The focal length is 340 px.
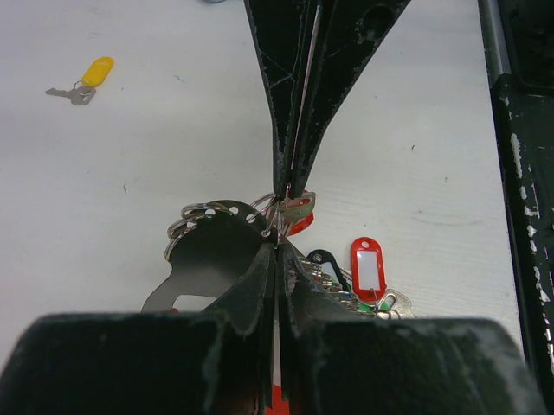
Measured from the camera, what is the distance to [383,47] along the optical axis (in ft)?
1.182

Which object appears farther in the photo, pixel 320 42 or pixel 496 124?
pixel 496 124

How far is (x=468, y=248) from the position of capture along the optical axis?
0.246 meters

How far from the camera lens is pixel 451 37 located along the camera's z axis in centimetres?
36.4

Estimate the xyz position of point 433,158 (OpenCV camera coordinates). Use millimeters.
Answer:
(128, -41, 287)

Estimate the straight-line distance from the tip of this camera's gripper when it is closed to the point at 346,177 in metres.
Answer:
0.149

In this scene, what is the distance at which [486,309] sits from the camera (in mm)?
225

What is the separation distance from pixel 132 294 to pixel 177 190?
89 mm

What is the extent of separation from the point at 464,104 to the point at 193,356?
1.164ft

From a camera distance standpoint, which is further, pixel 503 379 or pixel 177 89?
pixel 177 89

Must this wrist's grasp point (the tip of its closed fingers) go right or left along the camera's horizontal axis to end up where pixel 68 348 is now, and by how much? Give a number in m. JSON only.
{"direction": "left", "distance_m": 0.018}

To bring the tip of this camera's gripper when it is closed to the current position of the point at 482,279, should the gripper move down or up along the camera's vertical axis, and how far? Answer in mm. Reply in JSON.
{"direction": "down", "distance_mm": 32}

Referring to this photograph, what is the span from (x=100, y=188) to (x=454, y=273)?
28.7cm

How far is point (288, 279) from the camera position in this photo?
9.9 cm

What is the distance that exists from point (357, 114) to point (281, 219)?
20.0 cm

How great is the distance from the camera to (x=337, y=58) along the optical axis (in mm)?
92

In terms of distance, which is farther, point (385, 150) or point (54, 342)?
point (385, 150)

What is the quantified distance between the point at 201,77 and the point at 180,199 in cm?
14.6

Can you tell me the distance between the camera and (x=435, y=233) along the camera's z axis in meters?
0.253

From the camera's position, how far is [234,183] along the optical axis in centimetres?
28.1

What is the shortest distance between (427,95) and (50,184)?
1.156ft

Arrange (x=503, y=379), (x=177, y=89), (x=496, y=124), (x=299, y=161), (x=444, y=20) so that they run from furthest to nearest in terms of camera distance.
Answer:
(x=444, y=20) → (x=177, y=89) → (x=496, y=124) → (x=299, y=161) → (x=503, y=379)

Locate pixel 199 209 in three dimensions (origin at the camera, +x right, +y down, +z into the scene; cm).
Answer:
(-3.4, 0.1, 13.9)

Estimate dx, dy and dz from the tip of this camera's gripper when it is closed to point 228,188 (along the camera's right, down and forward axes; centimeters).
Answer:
(-4.2, -3.5, 13.0)

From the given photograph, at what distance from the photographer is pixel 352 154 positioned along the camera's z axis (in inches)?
11.49

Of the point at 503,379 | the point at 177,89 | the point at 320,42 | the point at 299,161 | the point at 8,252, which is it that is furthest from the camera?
the point at 177,89

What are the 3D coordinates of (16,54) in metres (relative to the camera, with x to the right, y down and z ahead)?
(-0.302, -0.174, 0.380)
